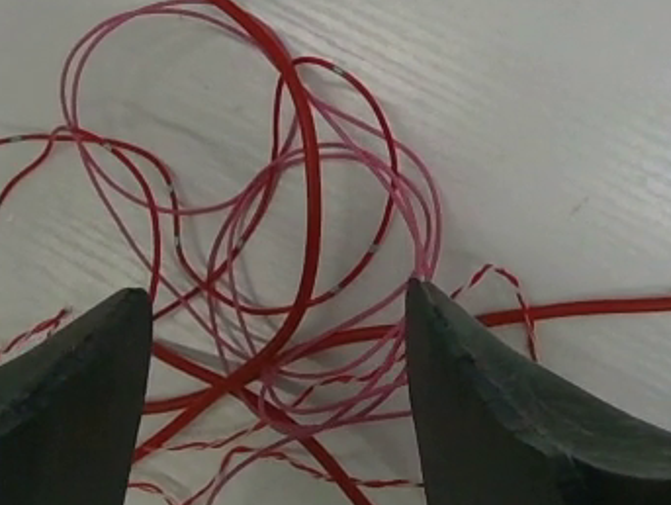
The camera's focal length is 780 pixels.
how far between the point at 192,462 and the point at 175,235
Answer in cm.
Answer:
6.0 centimeters
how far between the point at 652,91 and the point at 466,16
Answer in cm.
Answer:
4.6 centimeters
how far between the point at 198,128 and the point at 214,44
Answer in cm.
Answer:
2.2 centimeters
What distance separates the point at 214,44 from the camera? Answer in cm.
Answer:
19.6 centimeters
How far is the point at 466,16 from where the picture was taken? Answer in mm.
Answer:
183 millimeters
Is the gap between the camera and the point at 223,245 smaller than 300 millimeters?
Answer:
yes
